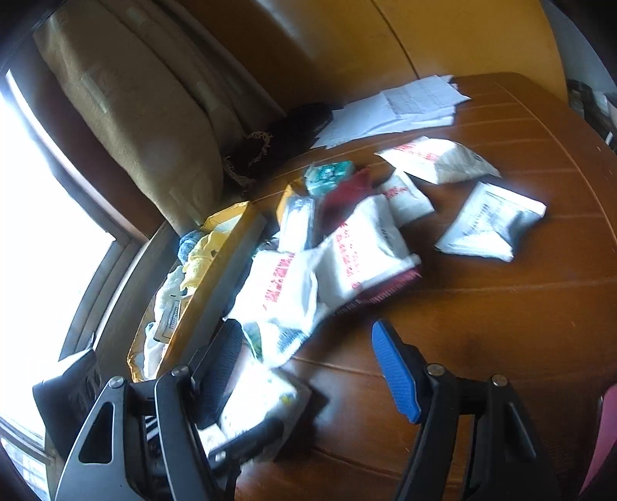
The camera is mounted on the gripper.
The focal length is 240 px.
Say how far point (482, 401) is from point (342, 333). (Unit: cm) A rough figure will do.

roughly 13 centimetres

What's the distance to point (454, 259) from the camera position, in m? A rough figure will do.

roughly 0.16 metres

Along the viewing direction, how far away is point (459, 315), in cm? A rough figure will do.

roughly 13 centimetres

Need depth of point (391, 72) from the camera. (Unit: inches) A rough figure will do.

roughly 16 inches

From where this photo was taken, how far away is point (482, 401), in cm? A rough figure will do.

roughly 5 centimetres

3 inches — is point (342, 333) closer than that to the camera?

no

